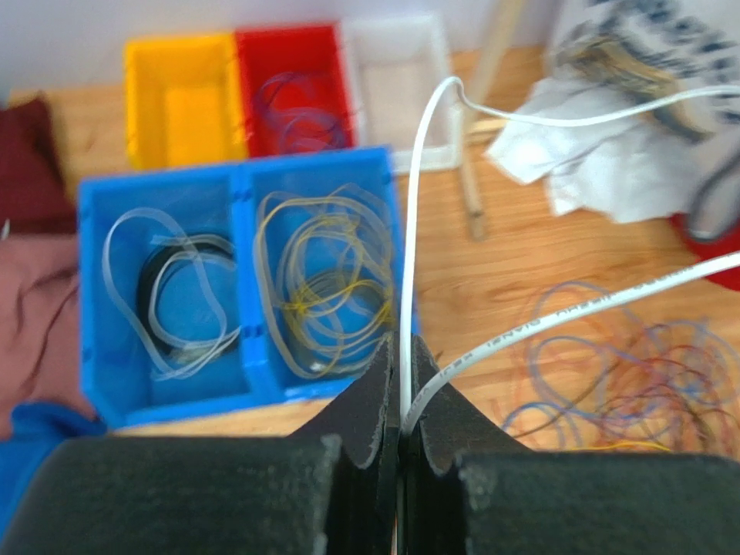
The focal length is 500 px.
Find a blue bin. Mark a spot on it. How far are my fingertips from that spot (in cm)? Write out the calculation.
Where the fingertips would meet: pixel (403, 346), depth ≈ 14.9 cm
Blue bin: pixel (209, 197), depth ≈ 53.0 cm
Ahead = object depth - fingertip depth = 53.0 - 14.9 = 38.1 cm
Right of the fingertips ≈ -20.9 cm
Down from the fingertips ≈ -10.9 cm
Distance = sqrt(ahead^2 + right^2 + down^2) = sqrt(38.1^2 + (-20.9)^2 + (-10.9)^2) = 44.8 cm
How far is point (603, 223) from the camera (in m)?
0.63
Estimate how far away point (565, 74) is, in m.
0.57
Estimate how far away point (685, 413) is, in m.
0.58
